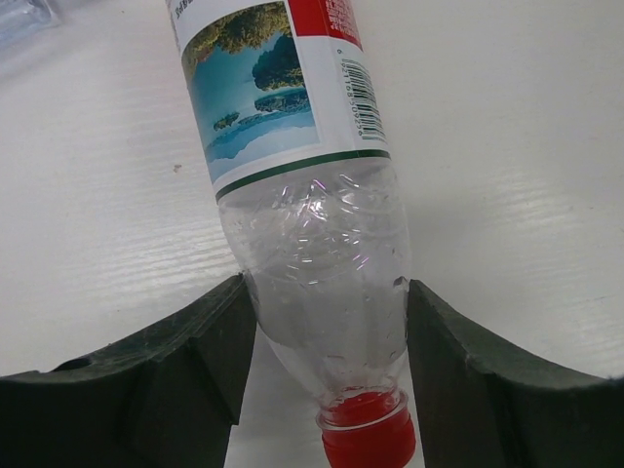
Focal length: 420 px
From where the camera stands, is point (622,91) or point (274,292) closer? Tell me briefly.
Looks like point (274,292).

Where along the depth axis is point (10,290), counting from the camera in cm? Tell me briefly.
Its depth is about 17.4 centimetres.

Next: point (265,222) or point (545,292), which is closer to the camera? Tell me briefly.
Point (265,222) is closer.

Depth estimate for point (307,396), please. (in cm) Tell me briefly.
17.7 centimetres from the camera.

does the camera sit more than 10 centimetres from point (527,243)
Yes.

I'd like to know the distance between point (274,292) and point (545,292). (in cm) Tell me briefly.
12.9 centimetres or so.

